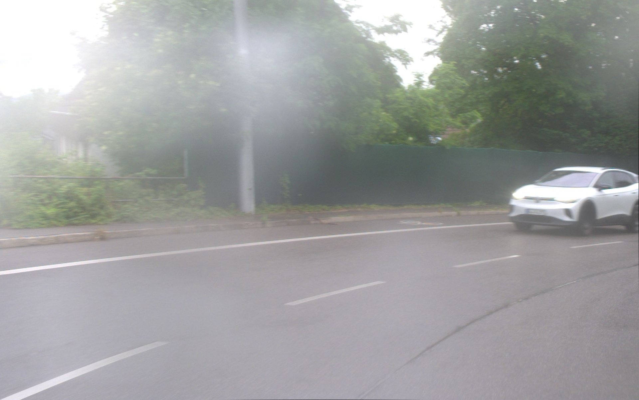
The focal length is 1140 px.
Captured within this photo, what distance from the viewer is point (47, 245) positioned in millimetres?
18053

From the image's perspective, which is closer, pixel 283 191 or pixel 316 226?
pixel 316 226

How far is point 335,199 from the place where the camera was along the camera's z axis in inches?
1170

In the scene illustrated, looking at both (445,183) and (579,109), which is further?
(579,109)

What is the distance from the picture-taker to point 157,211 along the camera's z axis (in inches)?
929

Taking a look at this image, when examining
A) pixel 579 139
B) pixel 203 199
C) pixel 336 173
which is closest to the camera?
pixel 203 199

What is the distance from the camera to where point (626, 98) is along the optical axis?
1597 inches

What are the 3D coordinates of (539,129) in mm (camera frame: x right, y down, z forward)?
(8675, -2584, 44523)

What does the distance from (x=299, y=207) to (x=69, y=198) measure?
8.14 m

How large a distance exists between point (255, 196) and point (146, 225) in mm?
5026

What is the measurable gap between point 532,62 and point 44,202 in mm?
26119

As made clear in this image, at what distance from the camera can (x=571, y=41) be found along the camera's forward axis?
3847 cm

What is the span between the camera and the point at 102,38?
2898 cm

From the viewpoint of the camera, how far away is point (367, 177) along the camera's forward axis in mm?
30962

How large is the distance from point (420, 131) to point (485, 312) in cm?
2201

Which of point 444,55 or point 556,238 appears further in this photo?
point 444,55

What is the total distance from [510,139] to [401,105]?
28.2ft

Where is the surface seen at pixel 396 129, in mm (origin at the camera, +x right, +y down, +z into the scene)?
(2084, -1729, 30068)

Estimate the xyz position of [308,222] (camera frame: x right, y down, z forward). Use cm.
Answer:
(-21, 60, 2583)

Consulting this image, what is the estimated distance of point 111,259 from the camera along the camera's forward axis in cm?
1664

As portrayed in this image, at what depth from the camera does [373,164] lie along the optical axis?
1228 inches

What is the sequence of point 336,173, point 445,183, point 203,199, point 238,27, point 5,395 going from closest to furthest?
point 5,395
point 203,199
point 238,27
point 336,173
point 445,183

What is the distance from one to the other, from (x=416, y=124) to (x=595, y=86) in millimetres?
9775
